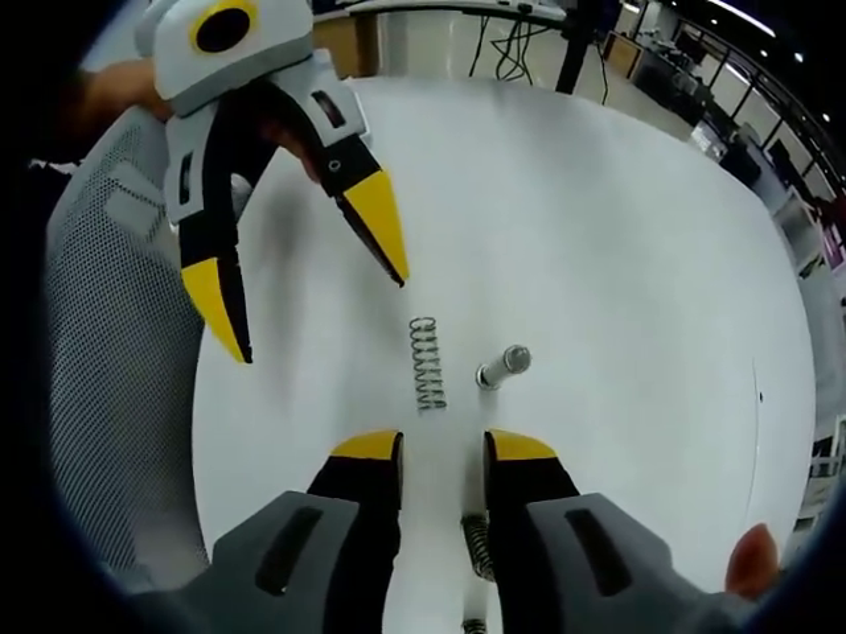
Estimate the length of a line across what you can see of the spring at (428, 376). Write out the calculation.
Real size ~ 5.6 cm
Opposite edges: (422, 317), (432, 410)
Size in pixels = sqrt((432 - 422)**2 + (410 - 317)**2) = 94 px
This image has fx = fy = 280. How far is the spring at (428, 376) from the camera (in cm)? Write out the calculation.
Depth = focal length * real size / size in pixels = 280 * 5.6 / 94 = 16.7 cm
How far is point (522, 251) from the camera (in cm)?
19.2
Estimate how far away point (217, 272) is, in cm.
8.7
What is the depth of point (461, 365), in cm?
16.2
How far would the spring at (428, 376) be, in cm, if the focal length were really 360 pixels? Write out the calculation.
Depth = focal length * real size / size in pixels = 360 * 5.6 / 94 = 21.4 cm
